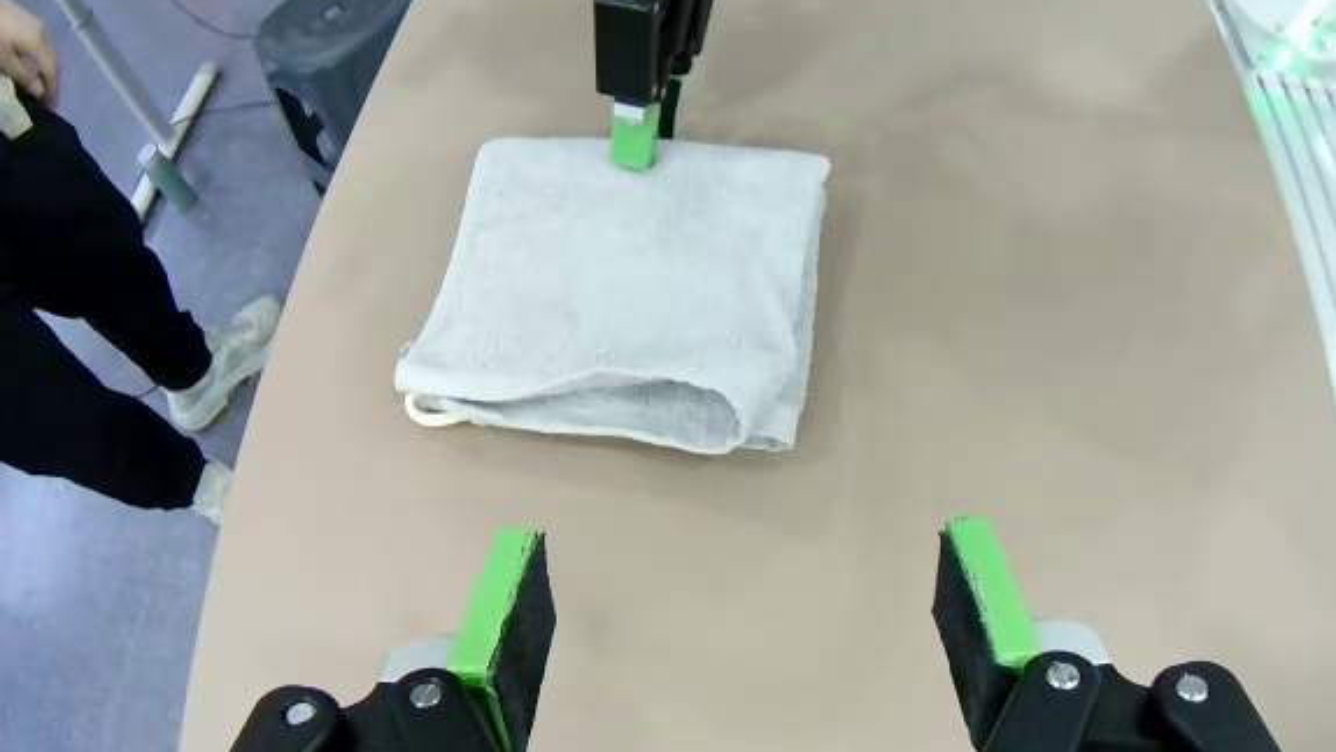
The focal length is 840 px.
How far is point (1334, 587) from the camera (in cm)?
33.9
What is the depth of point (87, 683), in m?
1.079
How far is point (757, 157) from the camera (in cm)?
45.4
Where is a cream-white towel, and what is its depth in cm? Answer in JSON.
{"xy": [627, 287], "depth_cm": 42.8}
